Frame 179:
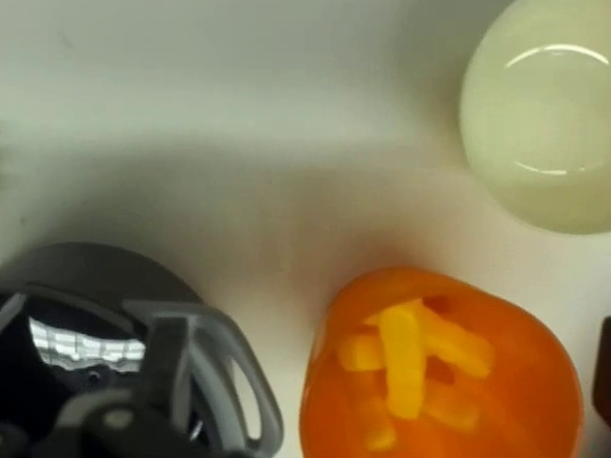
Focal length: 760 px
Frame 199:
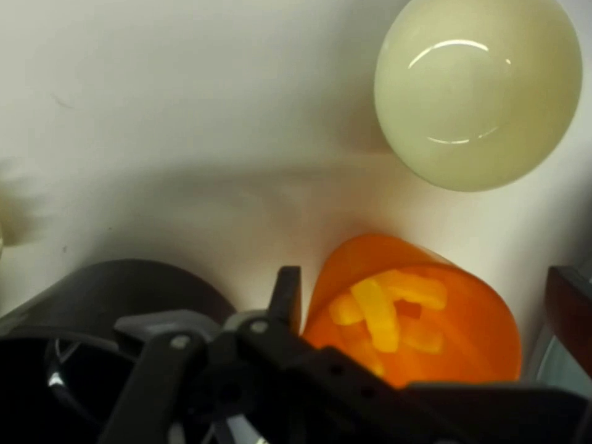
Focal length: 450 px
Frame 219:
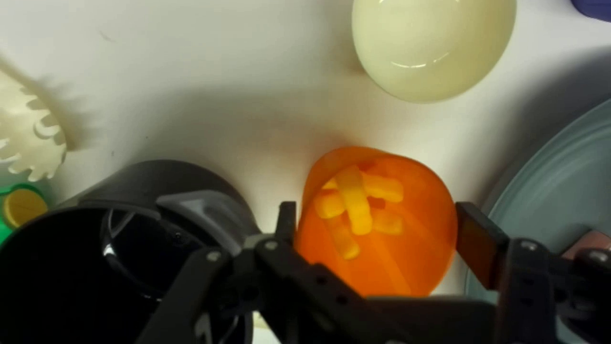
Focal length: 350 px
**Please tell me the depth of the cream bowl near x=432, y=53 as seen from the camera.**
Approximately 19.2 centimetres.

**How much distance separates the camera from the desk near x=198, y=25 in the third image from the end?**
Approximately 26.2 centimetres.

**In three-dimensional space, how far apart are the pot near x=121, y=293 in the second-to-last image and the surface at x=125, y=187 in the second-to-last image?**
Approximately 5.7 centimetres.

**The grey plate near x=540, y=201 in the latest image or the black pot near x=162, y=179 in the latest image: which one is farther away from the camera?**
The grey plate.

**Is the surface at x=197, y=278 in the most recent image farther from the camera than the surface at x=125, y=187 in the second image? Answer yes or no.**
No.

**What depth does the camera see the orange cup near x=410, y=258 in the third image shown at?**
Approximately 16.7 centimetres.

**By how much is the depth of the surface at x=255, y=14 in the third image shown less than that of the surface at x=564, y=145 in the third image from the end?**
6.8 centimetres.

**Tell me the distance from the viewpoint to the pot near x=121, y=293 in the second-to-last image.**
Approximately 17.7 centimetres.

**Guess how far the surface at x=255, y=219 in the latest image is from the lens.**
Approximately 23.7 centimetres.

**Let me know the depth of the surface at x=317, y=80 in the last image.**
Approximately 20.8 centimetres.

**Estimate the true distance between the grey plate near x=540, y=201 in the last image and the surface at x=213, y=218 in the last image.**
Approximately 22.0 centimetres.

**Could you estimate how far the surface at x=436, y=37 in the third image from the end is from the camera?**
Approximately 26.7 centimetres.

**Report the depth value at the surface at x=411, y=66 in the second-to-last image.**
Approximately 18.3 centimetres.

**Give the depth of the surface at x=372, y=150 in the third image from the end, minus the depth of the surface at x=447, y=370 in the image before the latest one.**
10.6 centimetres.

